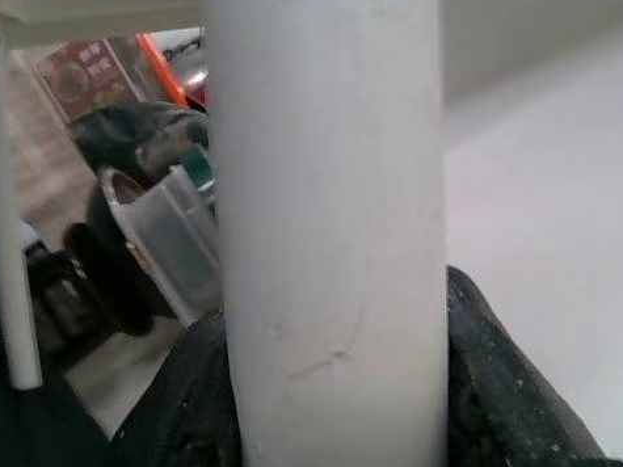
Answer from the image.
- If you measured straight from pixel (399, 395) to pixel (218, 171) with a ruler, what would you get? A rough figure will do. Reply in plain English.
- My estimate is 3 cm.
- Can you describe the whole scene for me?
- A thick, pale, scuffed post fills the middle of the view, with dark gripper fingers on either side of it near the bottom. To the left is a blurry clutter of items, including a clear plastic container, dark objects and something with an orange edge. The right side is mostly a plain, pale surface.
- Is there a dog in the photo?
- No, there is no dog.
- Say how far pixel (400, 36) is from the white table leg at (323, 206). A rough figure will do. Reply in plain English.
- Looks like 2 cm.
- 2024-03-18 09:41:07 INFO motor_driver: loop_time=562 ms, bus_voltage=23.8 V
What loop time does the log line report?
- The log line reports a loop time of 562 ms.
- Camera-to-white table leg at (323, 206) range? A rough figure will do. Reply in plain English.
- Looks like 6 cm.
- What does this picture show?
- It shows a close view of a smooth, whitish post between two dark gripper fingers, with a blurry jumble of items behind it on the left.
